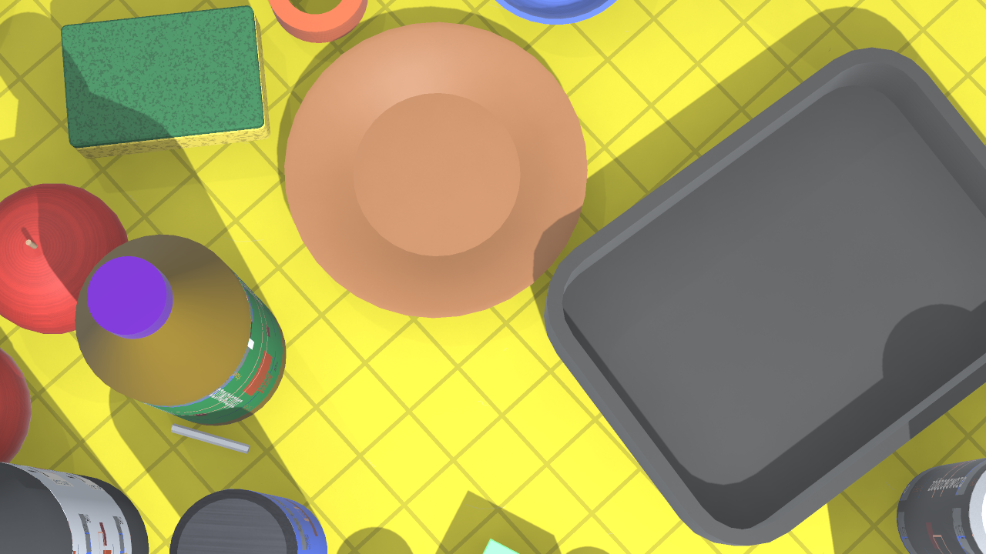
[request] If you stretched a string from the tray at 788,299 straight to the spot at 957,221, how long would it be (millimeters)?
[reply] ~95mm
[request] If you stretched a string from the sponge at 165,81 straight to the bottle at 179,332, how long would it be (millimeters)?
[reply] ~207mm
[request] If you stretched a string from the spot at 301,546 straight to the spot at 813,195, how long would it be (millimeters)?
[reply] ~319mm
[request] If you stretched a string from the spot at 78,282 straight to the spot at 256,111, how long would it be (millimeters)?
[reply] ~122mm
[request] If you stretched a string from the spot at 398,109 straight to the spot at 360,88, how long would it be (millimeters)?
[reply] ~23mm
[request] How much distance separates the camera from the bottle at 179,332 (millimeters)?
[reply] ~656mm
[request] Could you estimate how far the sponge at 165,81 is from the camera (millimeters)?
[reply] ~822mm
